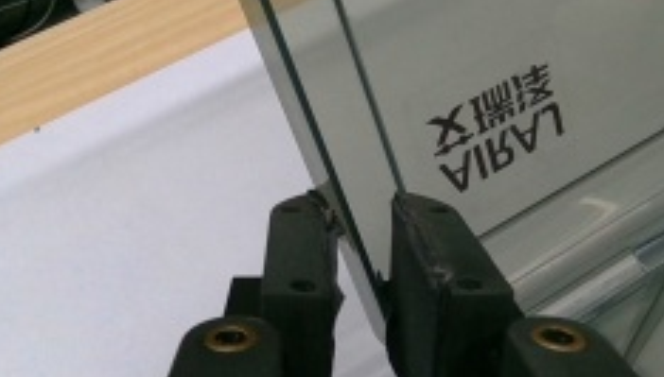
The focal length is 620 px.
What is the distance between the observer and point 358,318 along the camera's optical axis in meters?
0.15

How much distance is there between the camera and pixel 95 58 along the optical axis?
0.28 m

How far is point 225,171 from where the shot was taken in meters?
0.19

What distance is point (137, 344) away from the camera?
15.6 centimetres

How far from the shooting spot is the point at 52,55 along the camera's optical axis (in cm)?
28.5

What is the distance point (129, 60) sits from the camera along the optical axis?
27.5cm

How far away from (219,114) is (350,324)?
0.311 feet

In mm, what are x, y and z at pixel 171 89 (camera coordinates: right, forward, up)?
(-58, 225, 35)

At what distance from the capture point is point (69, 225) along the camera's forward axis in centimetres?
18.7

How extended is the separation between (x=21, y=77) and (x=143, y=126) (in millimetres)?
101

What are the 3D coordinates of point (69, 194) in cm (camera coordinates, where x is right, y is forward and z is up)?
(-8.4, 19.6, -0.2)

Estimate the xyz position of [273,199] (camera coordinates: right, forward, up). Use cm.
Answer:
(-1.7, 18.3, -0.4)

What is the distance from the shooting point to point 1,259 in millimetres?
181

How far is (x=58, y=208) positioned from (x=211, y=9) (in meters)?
0.14

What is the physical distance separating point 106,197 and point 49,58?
123mm

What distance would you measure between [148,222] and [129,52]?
12.4 cm

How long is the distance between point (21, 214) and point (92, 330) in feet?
0.18

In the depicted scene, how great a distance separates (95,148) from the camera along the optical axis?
20.9cm
